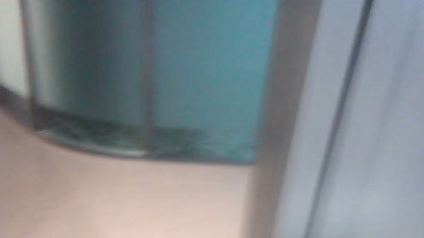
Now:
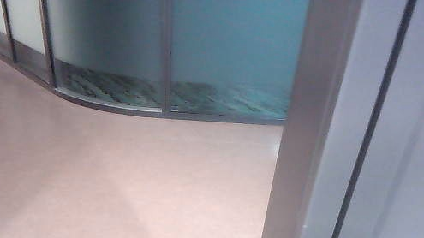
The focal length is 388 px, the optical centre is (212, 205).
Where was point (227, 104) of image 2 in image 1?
[207, 146]
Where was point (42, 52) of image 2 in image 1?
[26, 96]
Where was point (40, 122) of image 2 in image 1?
[25, 167]
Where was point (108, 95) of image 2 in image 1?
[91, 138]
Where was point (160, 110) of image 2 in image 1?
[142, 153]
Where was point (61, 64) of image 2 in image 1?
[44, 108]
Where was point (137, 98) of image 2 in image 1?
[120, 141]
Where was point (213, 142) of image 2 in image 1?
[194, 184]
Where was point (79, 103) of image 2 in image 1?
[63, 145]
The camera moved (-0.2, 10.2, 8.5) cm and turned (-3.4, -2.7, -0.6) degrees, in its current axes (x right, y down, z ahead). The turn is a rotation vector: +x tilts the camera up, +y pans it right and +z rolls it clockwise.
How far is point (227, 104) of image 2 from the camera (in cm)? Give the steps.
Same point in image 1: (207, 146)
Lens distortion: small
Corrected for the turn = (207, 146) rotated by (3.4, 2.7, 0.6) degrees = (226, 122)
Shift in y = 122 - 104 = 18 px
Pixels from centre = 122 - 205 = -83 px
Depth = (focal length * move down - pixels from centre * move ahead) / shift = (388 * 10.2 - (-83) * 8.5) / 18 = (3957.6 - (-705.5)) / 18 = 4663.1 / 18 = 259.1 cm
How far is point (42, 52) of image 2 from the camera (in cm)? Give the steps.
Same point in image 1: (26, 96)
Lens distortion: small
Corrected for the turn = (26, 96) rotated by (3.4, 2.7, 0.6) degrees = (46, 71)
Shift in y = 71 - 52 = 19 px
Pixels from centre = 71 - 205 = -134 px
Depth = (focal length * move down - pixels from centre * move ahead) / shift = (388 * 10.2 - (-134) * 8.5) / 19 = (3957.6 - (-1139)) / 19 = 5096.6 / 19 = 268.2 cm
